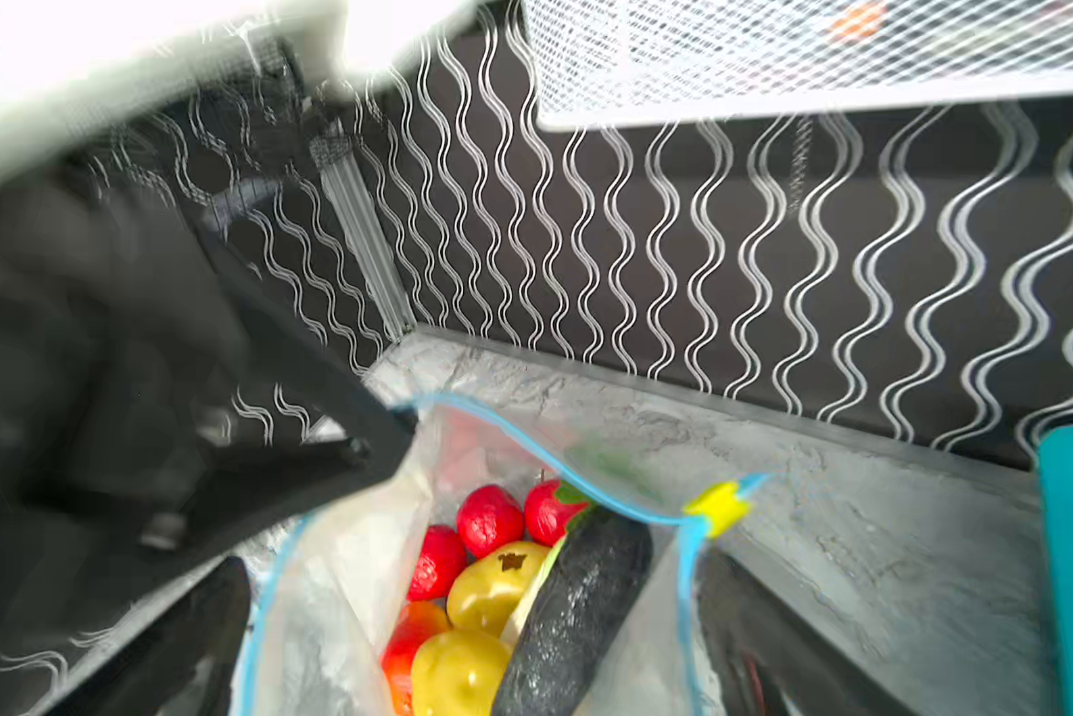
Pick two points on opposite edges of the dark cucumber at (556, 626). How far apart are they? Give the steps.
Physical span ≈ 4.0 cm
Opposite edges: (529, 613), (606, 652)
Span in the image = √((606 − 529)² + (652 − 613)²) = 86 px
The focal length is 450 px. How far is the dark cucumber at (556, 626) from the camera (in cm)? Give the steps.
Depth = focal length × physical span ÷ span in the image = 450 × 4.0 ÷ 86 = 20.9 cm
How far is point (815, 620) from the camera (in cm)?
31.2
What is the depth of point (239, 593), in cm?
8.8
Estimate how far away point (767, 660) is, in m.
0.078
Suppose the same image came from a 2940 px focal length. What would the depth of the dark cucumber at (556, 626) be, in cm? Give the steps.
Depth = focal length × physical span ÷ span in the image = 2940 × 4.0 ÷ 86 = 136.7 cm
